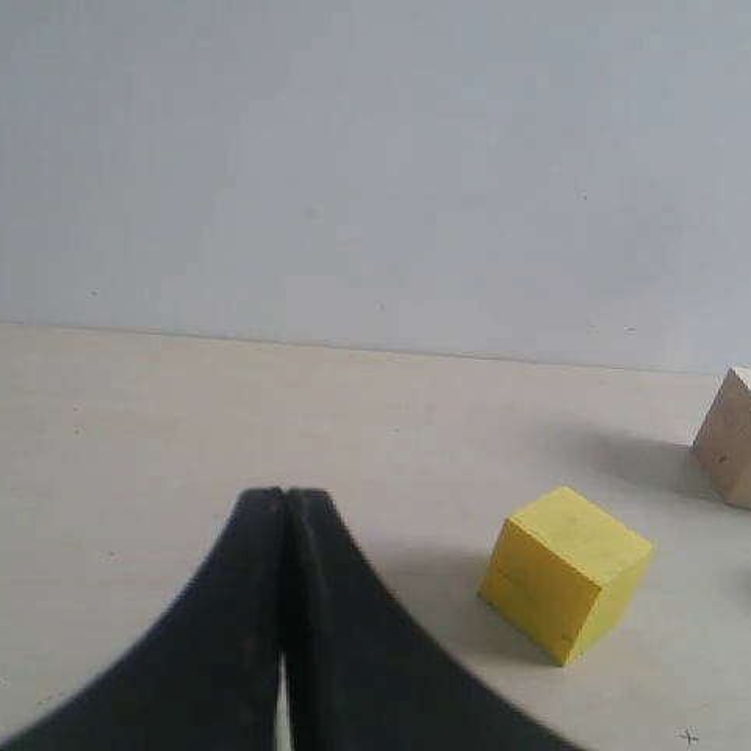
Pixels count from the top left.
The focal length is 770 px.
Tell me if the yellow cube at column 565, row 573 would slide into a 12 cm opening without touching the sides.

Yes.

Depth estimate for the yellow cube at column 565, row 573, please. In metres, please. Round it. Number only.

0.41

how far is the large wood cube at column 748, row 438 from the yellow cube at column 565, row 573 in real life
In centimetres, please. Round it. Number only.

25

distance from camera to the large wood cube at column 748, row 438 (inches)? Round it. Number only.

22

